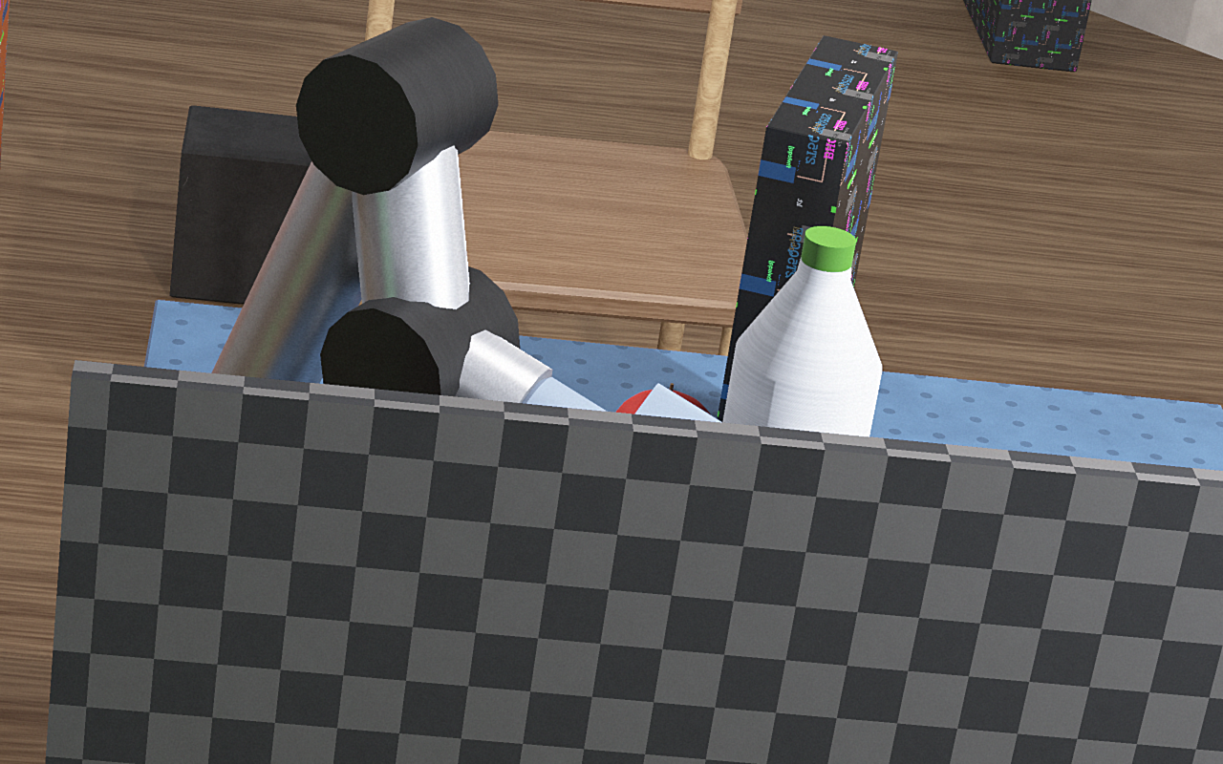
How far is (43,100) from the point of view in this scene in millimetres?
4712

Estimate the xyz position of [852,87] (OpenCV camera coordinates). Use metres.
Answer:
(0.158, -0.194, 2.085)

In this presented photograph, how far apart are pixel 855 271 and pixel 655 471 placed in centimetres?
60.9

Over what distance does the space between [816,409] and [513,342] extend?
0.181 m

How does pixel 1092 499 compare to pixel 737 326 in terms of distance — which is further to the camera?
pixel 737 326

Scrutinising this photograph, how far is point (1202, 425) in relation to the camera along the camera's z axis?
2423mm

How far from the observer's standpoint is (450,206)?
180.0cm

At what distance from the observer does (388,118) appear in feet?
5.782

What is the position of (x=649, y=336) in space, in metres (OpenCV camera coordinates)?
(0.051, -0.061, 4.262)

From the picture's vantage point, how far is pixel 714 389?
236.4cm

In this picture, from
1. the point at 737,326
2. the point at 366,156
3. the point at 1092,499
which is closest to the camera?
the point at 1092,499

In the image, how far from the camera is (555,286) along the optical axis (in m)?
3.255

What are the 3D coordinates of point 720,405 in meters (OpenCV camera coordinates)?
(0.072, 0.015, 2.088)

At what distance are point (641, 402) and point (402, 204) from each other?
428mm

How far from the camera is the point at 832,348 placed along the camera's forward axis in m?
1.850

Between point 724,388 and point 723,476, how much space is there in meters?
0.437

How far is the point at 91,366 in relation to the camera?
1616 mm

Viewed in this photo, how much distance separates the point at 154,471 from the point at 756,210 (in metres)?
0.537

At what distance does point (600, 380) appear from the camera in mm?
2351

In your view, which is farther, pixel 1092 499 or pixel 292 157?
pixel 292 157

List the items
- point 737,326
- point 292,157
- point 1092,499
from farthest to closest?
point 292,157
point 737,326
point 1092,499

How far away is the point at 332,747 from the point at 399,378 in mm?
215

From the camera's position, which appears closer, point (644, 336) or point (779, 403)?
point (779, 403)
